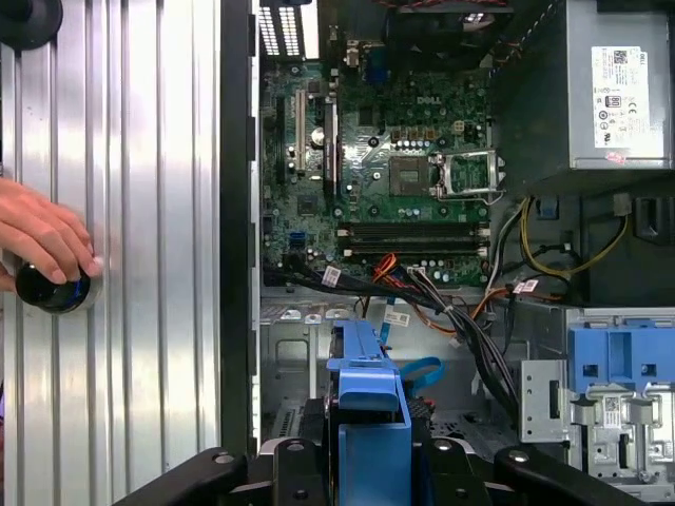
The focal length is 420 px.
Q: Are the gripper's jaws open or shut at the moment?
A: The gripper's jaws look shut.
Q: Next, the distance between the surface at 394,63 and the knob at 47,291. Answer in millimetres. Format: JSON
A: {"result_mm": 412}
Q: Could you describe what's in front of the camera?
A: An open computer case fills most of the view, with a circuit board, bundles of cables and a grey metal box with a label on it. Blue gripper parts reach in from the bottom edge. On the left, a person's hand rests on a round black object on a ribbed silver metal surface.
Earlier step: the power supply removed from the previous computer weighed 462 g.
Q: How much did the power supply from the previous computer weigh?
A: It weighed 462 g.
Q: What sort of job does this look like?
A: It looks like a robot is being set up to work on or take apart a desktop computer.
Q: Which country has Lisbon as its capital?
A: Lisbon is the capital of Portugal.
